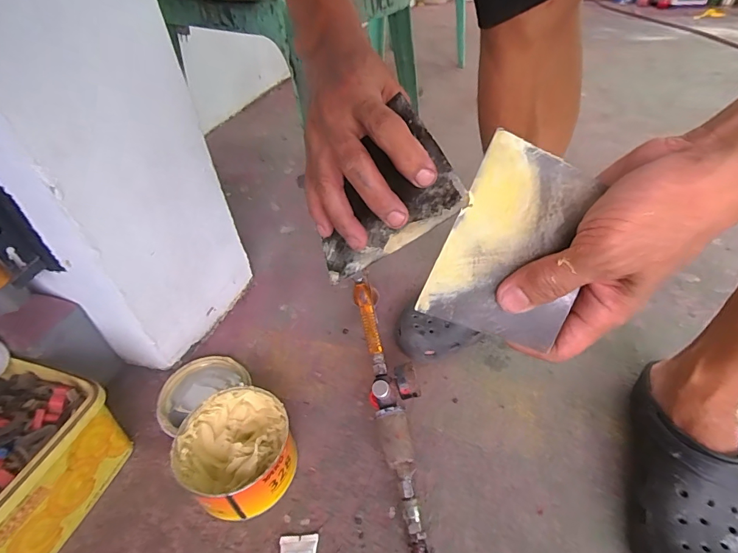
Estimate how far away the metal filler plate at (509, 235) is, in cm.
25.1
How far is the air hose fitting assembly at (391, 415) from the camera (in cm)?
47.7
